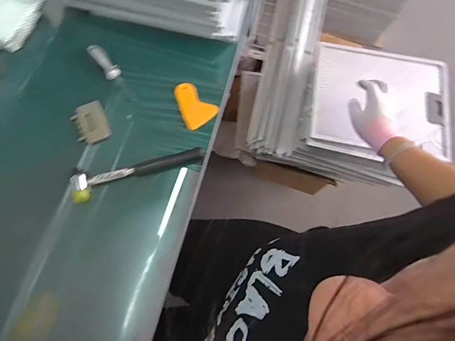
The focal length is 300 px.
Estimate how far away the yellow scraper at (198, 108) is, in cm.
63.5
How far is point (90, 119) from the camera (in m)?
0.604
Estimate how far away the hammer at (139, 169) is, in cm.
58.0
